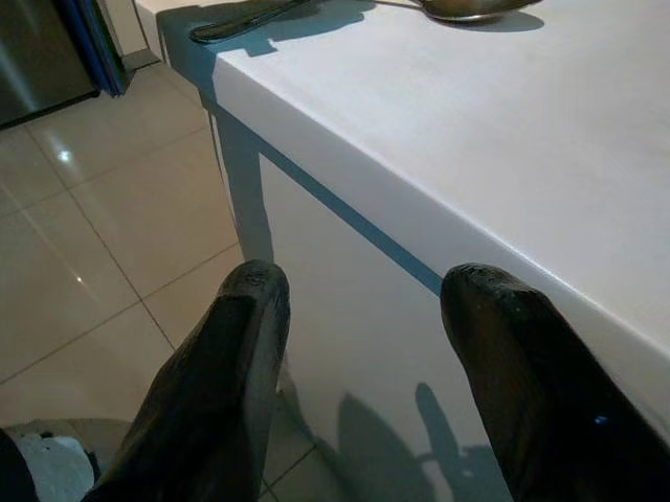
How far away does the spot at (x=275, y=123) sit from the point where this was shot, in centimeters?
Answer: Somewhere near 22.5 cm.
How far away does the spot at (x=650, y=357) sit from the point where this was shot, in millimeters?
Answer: 119 mm or so.
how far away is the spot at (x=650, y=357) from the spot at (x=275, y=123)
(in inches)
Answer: Somewhere around 7.3 in.
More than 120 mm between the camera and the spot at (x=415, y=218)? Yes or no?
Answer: Yes.
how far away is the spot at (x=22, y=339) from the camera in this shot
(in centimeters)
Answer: Looks like 98.4 cm.
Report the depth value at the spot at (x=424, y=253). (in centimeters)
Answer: Maybe 17.6 cm.
